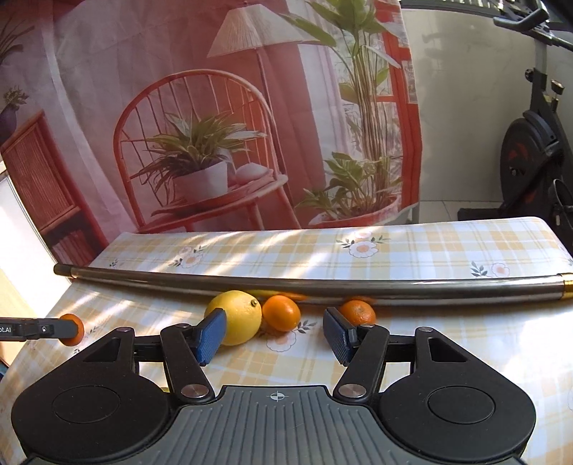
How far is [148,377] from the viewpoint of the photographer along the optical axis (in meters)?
0.253

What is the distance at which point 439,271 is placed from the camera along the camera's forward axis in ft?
0.889

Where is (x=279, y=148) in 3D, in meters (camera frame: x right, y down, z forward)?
(0.013, -0.265, 0.663)

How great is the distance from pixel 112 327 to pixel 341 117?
712 millimetres

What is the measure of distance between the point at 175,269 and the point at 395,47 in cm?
83.0

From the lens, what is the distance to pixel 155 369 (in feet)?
0.852

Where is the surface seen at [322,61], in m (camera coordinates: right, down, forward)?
(0.124, -0.484, 0.554)

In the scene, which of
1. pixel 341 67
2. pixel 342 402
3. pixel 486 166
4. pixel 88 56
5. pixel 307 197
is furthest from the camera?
pixel 486 166

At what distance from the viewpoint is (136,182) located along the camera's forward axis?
0.594 m

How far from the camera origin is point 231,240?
446mm

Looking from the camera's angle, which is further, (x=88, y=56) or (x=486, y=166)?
(x=486, y=166)

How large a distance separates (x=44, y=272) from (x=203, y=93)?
1.109m

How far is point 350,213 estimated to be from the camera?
32.27 inches

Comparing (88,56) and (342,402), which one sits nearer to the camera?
(342,402)

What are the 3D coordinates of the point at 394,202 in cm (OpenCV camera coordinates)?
(40.8, -16.0, 83.8)

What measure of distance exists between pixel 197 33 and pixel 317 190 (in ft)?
1.782

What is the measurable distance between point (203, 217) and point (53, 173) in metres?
0.442

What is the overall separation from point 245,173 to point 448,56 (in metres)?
1.047

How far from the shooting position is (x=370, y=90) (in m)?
0.623

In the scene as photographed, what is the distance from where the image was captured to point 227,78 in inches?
20.55

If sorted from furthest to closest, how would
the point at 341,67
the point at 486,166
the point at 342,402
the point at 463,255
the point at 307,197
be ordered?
the point at 486,166, the point at 307,197, the point at 341,67, the point at 463,255, the point at 342,402

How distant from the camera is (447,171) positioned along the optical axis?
41.08 inches
